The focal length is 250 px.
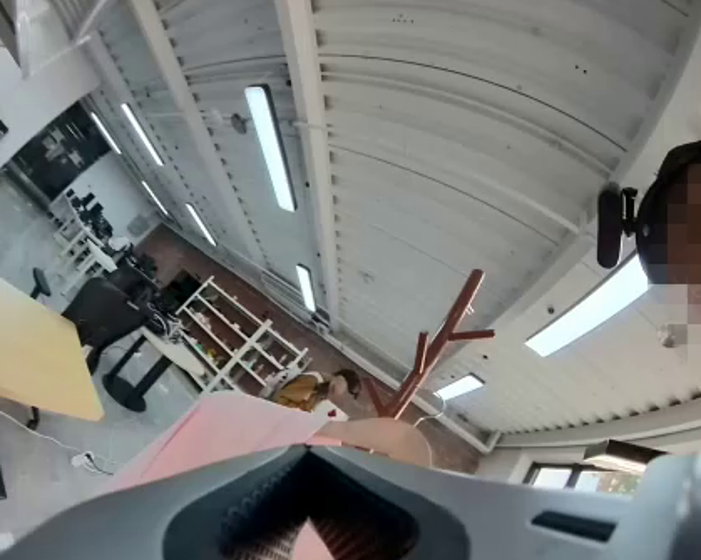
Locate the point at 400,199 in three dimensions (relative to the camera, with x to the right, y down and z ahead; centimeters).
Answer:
(41.7, -66.5, 211.4)

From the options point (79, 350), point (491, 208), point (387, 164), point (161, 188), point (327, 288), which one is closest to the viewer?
point (79, 350)

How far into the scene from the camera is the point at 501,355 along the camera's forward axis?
261.4 cm

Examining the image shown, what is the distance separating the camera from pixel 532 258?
1.672m

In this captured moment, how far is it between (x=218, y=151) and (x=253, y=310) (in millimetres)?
2908

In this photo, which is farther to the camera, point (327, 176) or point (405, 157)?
point (327, 176)

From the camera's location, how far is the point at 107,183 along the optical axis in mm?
3706

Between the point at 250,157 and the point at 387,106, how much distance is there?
1.935 m

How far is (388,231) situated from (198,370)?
2.386m

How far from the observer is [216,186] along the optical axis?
3.533m

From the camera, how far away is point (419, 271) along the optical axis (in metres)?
2.629

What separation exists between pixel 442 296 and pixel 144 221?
622.8cm

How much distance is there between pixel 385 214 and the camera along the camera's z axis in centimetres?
234.2

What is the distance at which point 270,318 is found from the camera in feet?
15.406

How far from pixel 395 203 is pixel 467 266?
31.87 inches

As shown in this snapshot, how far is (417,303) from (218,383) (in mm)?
3737

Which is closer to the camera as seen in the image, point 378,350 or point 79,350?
point 79,350

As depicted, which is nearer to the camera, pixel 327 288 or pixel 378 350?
pixel 327 288

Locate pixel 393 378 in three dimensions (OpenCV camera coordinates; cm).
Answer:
(81.6, 173.7, 430.7)

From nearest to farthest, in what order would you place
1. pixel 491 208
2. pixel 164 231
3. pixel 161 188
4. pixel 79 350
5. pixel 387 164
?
pixel 79 350 → pixel 491 208 → pixel 387 164 → pixel 161 188 → pixel 164 231

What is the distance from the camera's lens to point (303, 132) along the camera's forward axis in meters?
1.894

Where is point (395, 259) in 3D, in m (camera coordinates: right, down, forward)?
(0.478, -0.217, 2.730)

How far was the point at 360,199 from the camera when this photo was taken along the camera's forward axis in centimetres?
239.4
